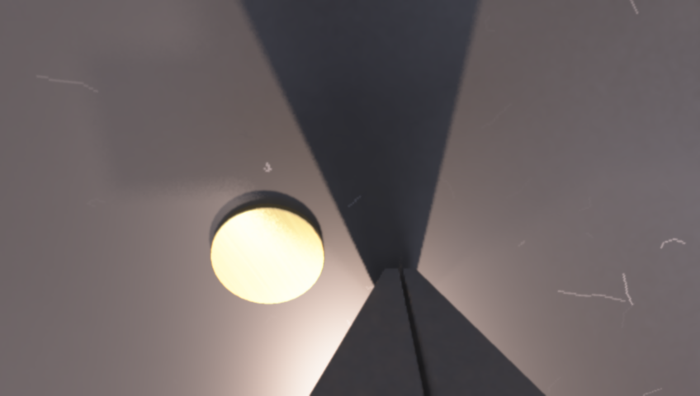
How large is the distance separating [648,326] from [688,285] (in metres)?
0.012

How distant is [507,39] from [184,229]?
0.062 m

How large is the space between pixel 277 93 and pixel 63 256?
49 mm

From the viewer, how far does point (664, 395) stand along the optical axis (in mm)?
119

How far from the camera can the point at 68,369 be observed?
10.3 cm

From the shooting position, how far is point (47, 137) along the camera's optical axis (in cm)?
8.2

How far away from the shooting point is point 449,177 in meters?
0.090

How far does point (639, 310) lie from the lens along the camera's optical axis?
107mm

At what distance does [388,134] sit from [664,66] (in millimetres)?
46

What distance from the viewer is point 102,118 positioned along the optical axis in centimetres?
8.1

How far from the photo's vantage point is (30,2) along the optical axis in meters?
0.073

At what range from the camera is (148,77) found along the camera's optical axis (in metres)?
0.079

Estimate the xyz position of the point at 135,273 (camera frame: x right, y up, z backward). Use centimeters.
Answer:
(-3.9, -1.4, -9.4)

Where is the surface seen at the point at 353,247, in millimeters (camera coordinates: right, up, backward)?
(1, -9, -95)
